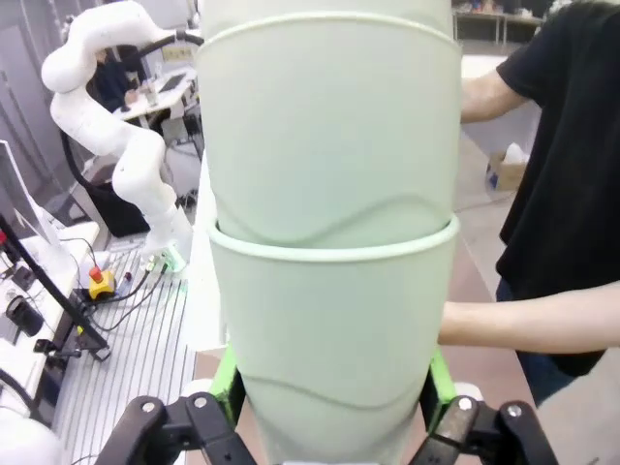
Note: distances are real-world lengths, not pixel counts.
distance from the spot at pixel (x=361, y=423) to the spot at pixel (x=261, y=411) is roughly 33 millimeters
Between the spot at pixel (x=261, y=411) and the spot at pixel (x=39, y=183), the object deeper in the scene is the spot at pixel (x=39, y=183).
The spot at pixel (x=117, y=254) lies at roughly 1114 millimeters from the camera.
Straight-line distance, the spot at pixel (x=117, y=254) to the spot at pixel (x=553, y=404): 1930 millimeters.
